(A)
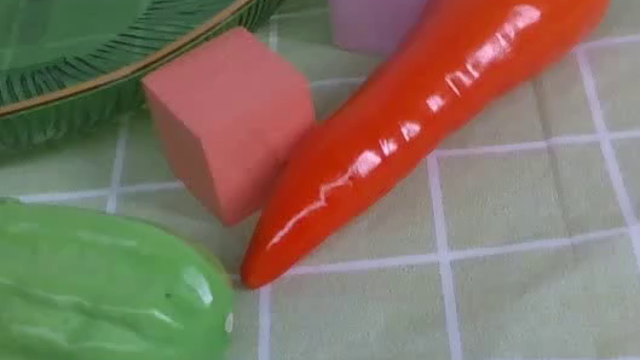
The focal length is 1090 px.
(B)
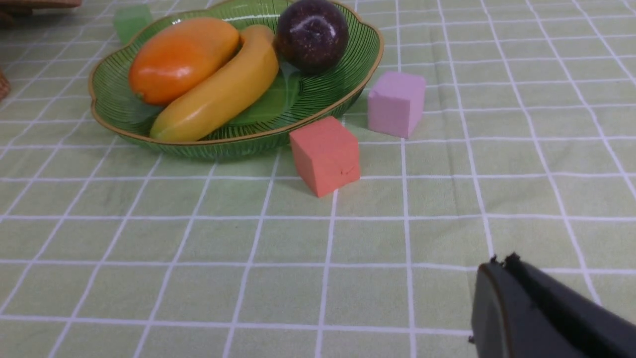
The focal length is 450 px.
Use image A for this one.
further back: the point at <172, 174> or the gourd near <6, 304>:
the point at <172, 174>
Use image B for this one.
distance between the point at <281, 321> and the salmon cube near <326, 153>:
108 mm
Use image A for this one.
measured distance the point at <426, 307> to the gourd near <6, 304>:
104 mm
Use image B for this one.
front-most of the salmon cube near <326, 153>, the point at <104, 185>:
the salmon cube near <326, 153>
